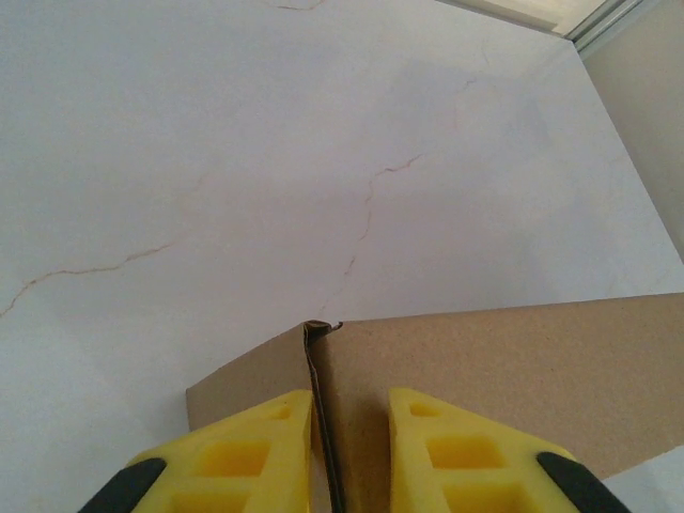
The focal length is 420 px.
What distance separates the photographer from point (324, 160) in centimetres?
32.4

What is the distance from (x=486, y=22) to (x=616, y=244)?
319 mm

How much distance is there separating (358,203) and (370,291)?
0.070 meters

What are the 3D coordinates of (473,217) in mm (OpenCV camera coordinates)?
(120, -35, 385)

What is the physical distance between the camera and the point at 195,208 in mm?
261

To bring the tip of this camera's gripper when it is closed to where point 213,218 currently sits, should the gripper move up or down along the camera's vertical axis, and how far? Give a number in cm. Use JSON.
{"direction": "up", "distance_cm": 5.8}

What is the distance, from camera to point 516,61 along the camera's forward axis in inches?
21.07

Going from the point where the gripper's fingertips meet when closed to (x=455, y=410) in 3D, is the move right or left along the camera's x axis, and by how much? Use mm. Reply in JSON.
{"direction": "right", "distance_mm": 20}

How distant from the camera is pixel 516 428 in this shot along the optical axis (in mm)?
118

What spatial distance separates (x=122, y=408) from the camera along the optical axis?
0.206 m

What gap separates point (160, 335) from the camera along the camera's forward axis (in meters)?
0.226

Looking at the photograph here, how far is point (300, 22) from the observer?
0.367 meters

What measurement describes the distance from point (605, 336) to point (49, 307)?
0.815ft

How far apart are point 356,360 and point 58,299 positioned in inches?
7.18

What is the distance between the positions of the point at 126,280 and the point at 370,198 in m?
0.184

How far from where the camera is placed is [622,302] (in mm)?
168

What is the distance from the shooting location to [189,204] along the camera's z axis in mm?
260

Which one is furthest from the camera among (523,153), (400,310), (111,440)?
(523,153)

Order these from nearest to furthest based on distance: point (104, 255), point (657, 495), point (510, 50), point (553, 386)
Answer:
point (553, 386) < point (104, 255) < point (657, 495) < point (510, 50)

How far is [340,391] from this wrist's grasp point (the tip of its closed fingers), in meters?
0.005

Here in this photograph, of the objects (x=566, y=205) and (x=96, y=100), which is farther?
(x=566, y=205)

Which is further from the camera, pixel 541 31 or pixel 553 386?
pixel 541 31

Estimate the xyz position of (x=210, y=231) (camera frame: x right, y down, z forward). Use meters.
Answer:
(-0.082, -0.015, 0.260)

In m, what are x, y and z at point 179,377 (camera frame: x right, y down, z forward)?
(-0.087, 0.065, 0.223)

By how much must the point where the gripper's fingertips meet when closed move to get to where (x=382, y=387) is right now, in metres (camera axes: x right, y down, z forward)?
(0.008, -0.003, 0.008)

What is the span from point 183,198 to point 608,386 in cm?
23.7
